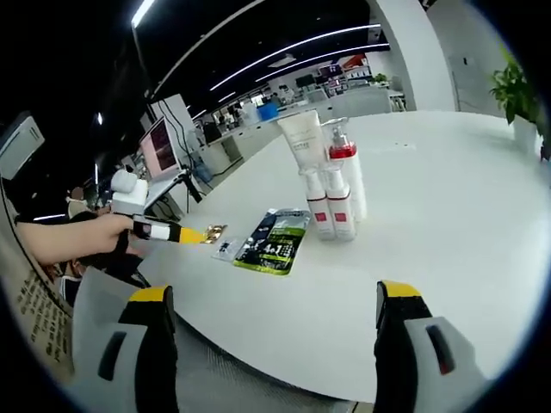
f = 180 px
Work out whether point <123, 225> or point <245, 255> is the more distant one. point <245, 255>
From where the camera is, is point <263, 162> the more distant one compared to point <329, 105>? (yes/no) no
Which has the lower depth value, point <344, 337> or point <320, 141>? point <344, 337>
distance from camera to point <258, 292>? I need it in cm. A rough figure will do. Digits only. 24
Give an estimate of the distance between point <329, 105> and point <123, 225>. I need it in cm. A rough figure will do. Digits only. 243
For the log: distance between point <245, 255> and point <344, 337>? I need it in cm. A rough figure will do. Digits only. 22
